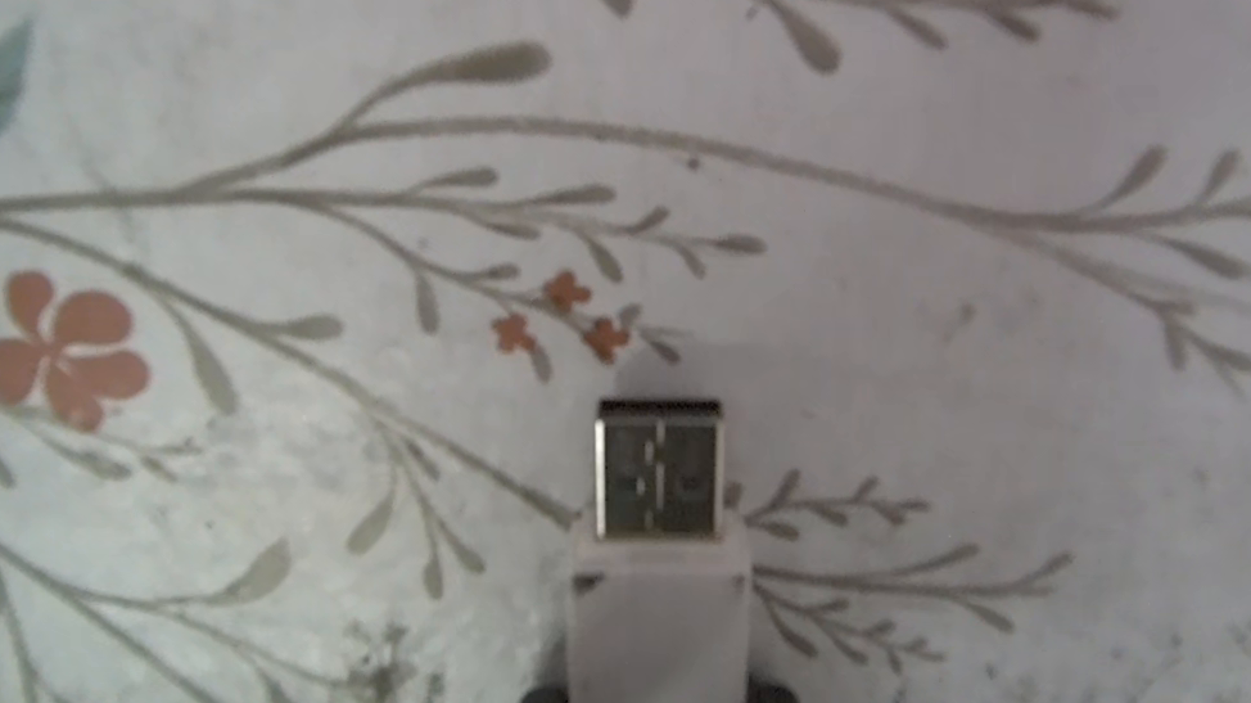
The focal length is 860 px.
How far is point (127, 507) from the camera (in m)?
0.089
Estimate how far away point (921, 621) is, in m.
0.093
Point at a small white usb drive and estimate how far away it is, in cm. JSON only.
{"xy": [662, 563], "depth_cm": 8.3}
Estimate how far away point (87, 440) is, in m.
0.087
